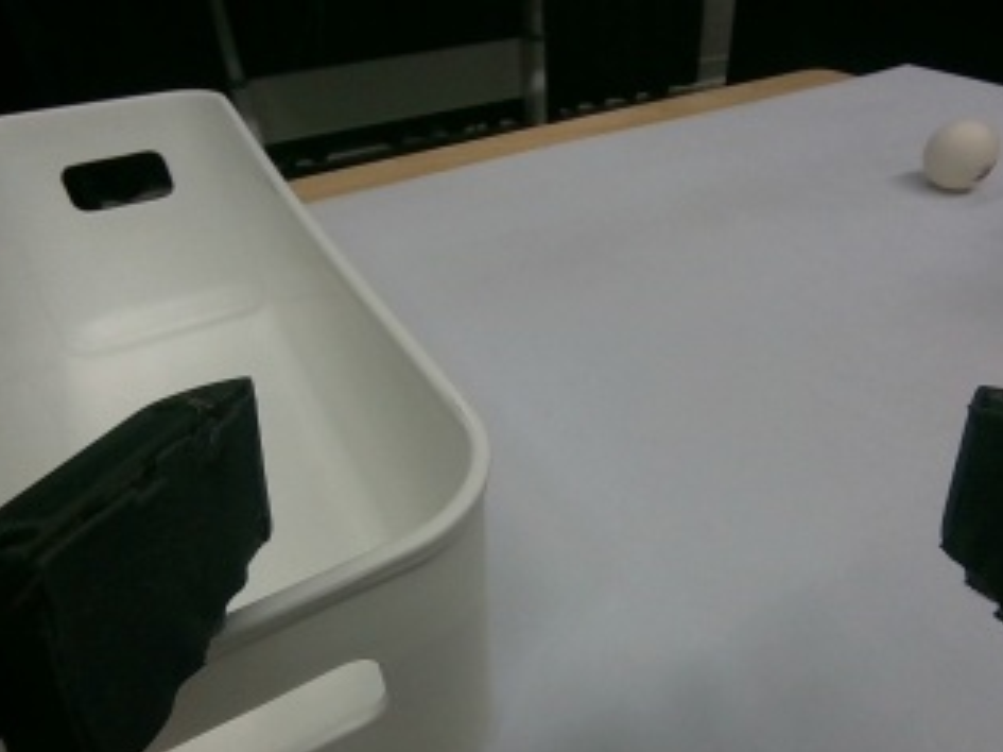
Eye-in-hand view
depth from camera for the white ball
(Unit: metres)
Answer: In this image, the depth of the white ball is roughly 0.402 metres.
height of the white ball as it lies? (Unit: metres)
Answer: The white ball rises 0.036 metres from the table.
